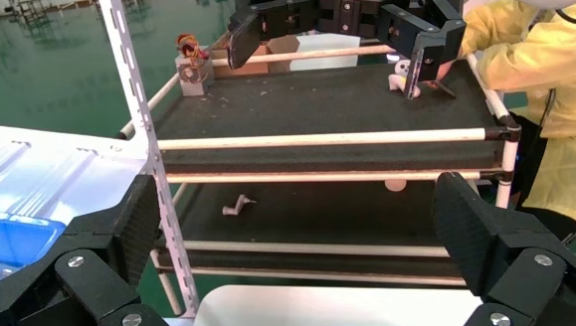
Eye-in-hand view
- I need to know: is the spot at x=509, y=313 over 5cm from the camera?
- Yes.
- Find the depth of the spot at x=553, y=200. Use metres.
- Roughly 1.277m.
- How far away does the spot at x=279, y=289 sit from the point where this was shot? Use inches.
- Roughly 30.9in.
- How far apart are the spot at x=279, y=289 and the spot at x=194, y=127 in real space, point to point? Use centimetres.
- Roughly 69.0cm.
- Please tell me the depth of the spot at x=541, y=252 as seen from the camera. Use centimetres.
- Roughly 11.1cm.
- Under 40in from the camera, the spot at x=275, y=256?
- No.
